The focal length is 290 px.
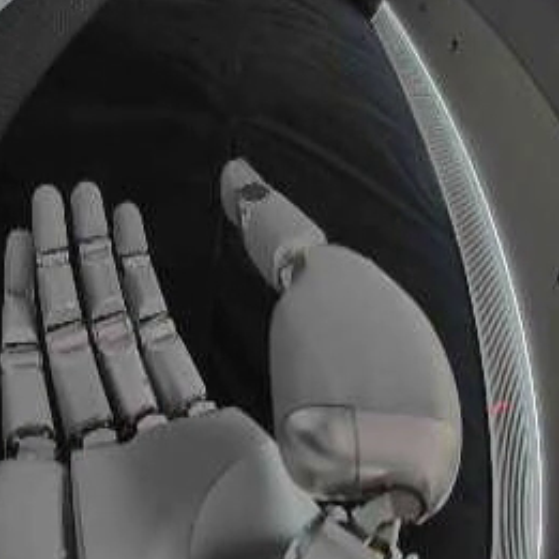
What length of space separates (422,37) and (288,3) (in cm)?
103.9

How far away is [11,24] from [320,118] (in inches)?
48.08

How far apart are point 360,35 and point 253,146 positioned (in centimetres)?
162.5

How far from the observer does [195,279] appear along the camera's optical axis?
71.1 centimetres

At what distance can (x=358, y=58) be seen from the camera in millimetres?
1691

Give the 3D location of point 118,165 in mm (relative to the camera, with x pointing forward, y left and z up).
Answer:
(683, 436, 250)

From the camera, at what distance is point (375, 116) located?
1.526 metres

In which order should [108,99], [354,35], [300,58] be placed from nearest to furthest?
[108,99]
[300,58]
[354,35]

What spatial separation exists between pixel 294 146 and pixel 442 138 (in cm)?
120.2

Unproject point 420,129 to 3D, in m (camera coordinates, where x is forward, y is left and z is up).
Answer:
(1.816, -1.016, 0.794)

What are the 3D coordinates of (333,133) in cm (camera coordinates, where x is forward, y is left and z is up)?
(124.3, -25.7, 51.7)

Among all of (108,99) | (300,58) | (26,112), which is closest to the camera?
(26,112)

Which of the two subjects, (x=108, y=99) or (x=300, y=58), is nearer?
(x=108, y=99)

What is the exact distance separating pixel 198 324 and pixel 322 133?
87.9cm

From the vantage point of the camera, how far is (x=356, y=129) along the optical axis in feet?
4.479

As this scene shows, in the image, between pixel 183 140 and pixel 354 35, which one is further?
pixel 354 35

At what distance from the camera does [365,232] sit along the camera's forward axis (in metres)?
1.153

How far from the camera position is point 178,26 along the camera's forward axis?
0.967 metres

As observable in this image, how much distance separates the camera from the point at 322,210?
1.052 m

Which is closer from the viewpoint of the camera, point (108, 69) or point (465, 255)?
point (108, 69)

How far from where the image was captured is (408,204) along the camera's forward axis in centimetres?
140.9

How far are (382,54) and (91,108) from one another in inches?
84.85

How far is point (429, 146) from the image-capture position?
1760mm
